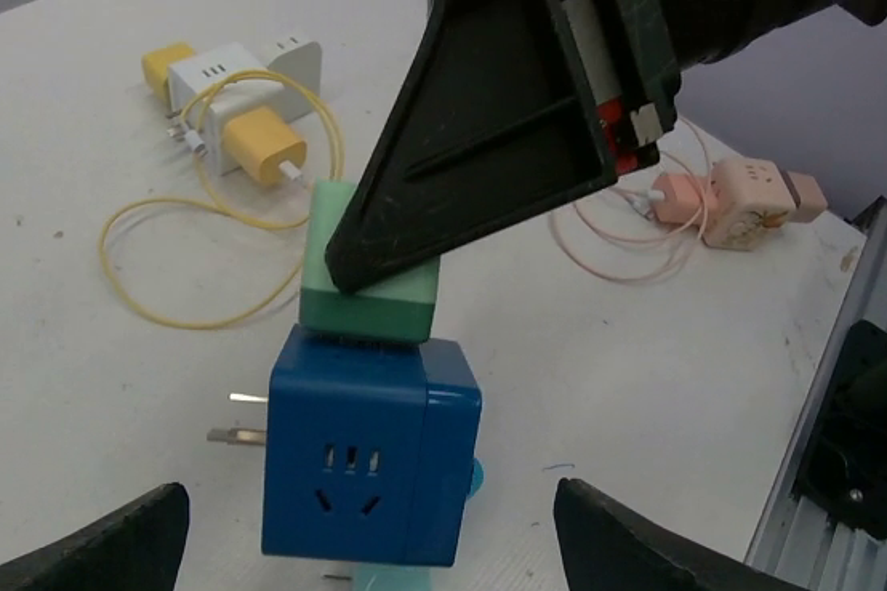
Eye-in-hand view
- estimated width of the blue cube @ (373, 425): 2.2 in
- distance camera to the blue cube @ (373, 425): 6.6 in
